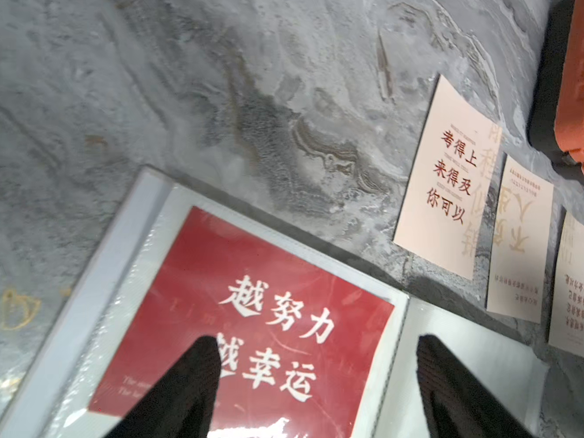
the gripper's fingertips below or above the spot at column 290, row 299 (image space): Below
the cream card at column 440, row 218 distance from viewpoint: 9.9 inches
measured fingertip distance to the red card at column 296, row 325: 3.3 inches
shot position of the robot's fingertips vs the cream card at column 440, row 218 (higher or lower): Lower
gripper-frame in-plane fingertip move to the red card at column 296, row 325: Left by 0.6 inches / down by 2.3 inches
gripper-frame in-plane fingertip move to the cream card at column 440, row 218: Right by 4.0 inches / down by 1.9 inches
